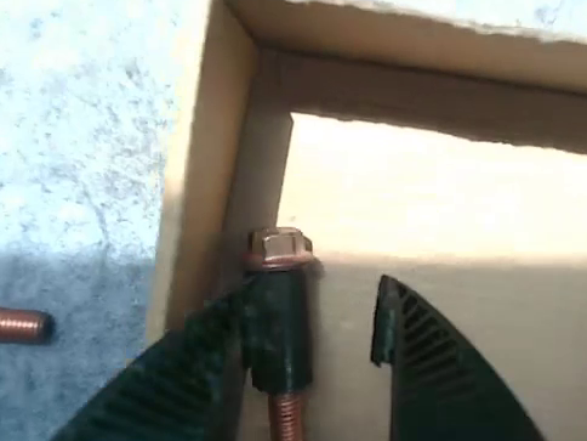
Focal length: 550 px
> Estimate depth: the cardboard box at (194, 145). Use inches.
4.6 in.
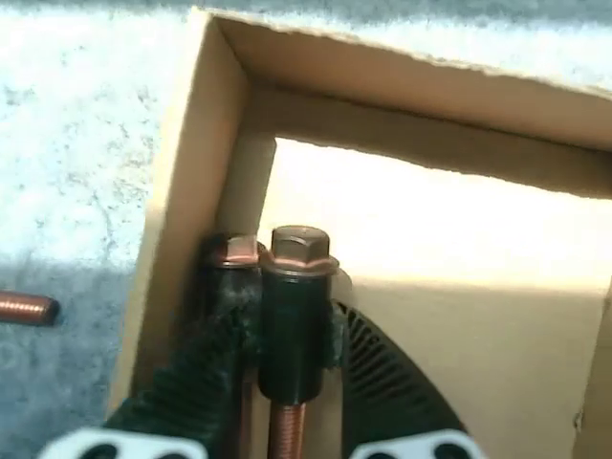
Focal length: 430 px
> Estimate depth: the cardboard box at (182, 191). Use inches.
4.2 in.
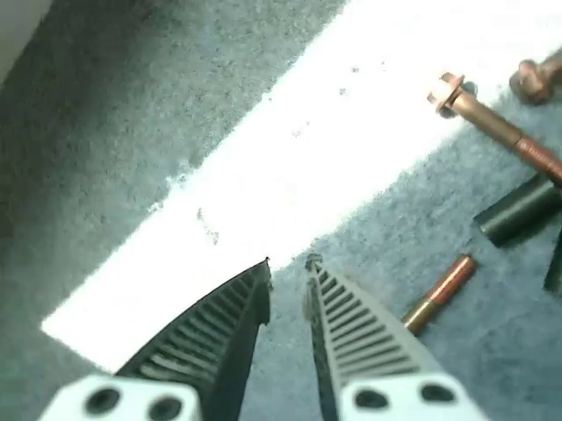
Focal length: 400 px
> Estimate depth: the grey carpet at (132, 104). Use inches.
10.6 in.
